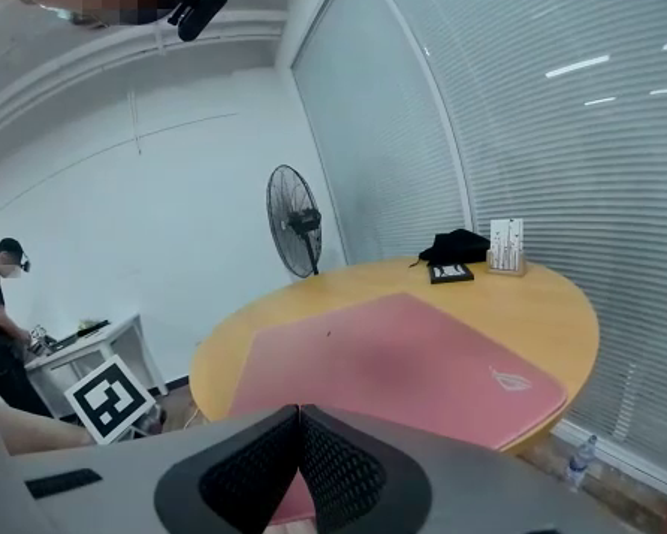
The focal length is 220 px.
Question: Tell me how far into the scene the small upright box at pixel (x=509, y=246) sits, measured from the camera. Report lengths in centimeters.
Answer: From the look of it, the small upright box at pixel (x=509, y=246) is 51 cm from the camera.

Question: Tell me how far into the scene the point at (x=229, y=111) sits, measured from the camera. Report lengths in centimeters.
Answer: From the look of it, the point at (x=229, y=111) is 156 cm from the camera.

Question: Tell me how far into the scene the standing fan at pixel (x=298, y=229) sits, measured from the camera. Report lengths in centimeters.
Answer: From the look of it, the standing fan at pixel (x=298, y=229) is 148 cm from the camera.

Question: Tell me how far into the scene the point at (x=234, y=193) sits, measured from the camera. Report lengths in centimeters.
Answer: From the look of it, the point at (x=234, y=193) is 159 cm from the camera.

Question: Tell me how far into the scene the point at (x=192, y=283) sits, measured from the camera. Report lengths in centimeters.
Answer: From the look of it, the point at (x=192, y=283) is 147 cm from the camera.

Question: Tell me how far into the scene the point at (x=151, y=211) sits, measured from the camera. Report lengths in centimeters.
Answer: From the look of it, the point at (x=151, y=211) is 133 cm from the camera.

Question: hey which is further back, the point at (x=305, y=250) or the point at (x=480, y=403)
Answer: Out of the point at (x=305, y=250) and the point at (x=480, y=403), the one further from the camera is the point at (x=305, y=250).

